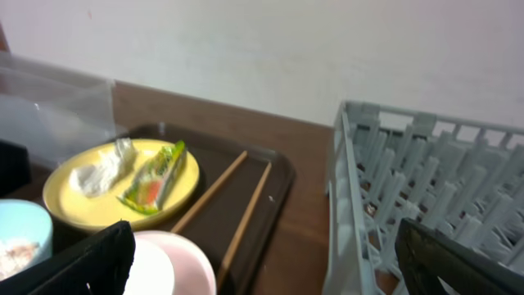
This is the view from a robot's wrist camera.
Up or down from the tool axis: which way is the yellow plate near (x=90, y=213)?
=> down
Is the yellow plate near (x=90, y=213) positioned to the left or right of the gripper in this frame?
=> left
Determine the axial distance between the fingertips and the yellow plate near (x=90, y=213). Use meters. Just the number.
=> 0.176
